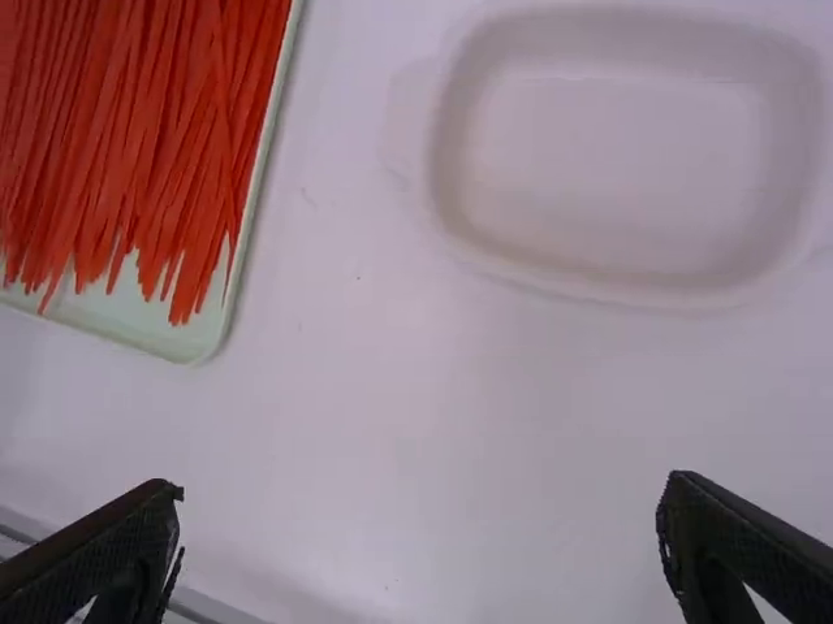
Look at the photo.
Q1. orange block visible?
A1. No.

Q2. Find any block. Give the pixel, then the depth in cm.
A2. I can't spot any block.

